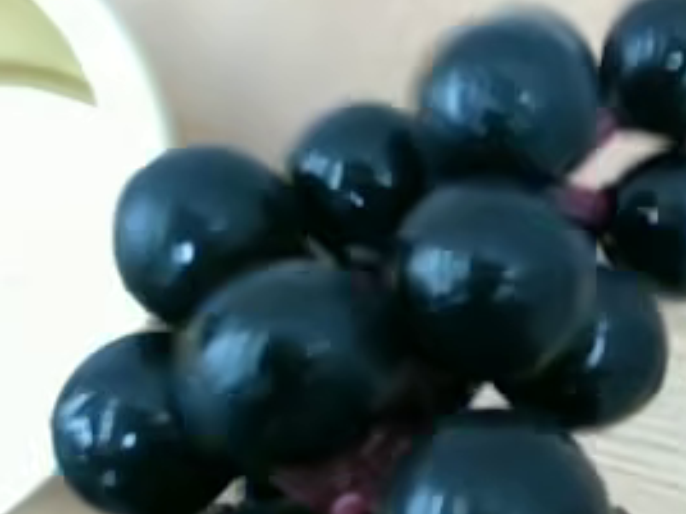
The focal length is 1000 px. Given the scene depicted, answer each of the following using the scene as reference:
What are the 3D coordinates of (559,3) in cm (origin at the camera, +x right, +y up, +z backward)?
(6.3, 7.4, -28.4)

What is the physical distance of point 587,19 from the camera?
0.281m

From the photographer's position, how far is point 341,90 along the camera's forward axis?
29.5 cm

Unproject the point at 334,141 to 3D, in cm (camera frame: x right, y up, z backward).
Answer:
(-0.1, 1.2, -10.4)

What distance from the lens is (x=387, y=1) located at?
0.977ft

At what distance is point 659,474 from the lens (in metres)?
0.243

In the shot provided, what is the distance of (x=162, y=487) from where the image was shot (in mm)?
98

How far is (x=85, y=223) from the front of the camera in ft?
0.973

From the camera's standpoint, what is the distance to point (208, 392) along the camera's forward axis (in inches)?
3.56

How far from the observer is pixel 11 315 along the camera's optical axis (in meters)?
0.295

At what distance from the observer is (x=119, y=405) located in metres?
0.099

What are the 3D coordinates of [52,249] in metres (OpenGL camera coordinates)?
(-0.079, 0.002, -0.297)

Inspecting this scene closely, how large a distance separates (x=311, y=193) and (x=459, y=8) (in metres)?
0.203
